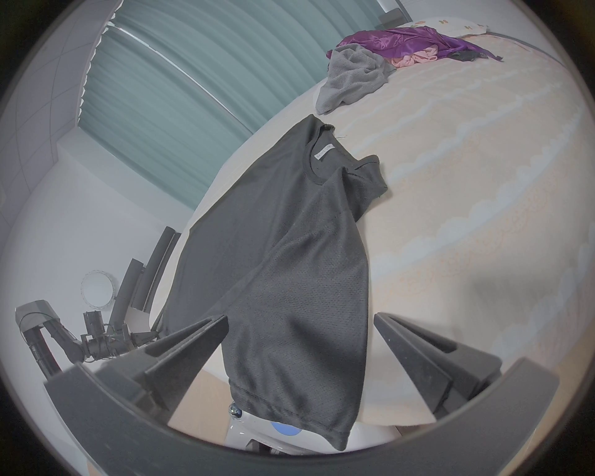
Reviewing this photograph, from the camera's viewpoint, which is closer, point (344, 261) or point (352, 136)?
point (344, 261)

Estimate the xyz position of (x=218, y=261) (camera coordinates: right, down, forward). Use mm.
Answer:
(-146, 44, 278)

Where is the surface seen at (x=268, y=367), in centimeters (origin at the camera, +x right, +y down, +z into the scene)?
(-2.4, 10.7, 11.0)

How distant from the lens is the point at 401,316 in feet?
0.26

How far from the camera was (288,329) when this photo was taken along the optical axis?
117mm

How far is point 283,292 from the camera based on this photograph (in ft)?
0.46

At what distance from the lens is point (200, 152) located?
5.194 feet

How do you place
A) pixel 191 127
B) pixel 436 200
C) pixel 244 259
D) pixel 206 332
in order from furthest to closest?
1. pixel 191 127
2. pixel 244 259
3. pixel 436 200
4. pixel 206 332

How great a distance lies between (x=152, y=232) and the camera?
5.872ft

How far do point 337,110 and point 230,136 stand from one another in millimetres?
1599

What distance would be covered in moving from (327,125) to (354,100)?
0.356 feet

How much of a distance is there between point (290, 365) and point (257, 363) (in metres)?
0.04

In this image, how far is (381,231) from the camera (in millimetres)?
117

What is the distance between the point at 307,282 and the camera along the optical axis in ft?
0.43

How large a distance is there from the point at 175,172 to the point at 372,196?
2545 mm

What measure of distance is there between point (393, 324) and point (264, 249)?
0.525 ft

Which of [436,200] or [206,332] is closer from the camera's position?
[206,332]

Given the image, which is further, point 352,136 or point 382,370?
point 352,136

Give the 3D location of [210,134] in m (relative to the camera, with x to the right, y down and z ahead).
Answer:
(-0.932, -1.106, 1.408)

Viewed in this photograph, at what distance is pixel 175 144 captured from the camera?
1.45 meters

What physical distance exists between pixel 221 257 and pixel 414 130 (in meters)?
0.35

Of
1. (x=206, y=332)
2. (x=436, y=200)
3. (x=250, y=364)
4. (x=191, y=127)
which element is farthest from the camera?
(x=191, y=127)

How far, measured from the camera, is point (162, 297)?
50.8cm
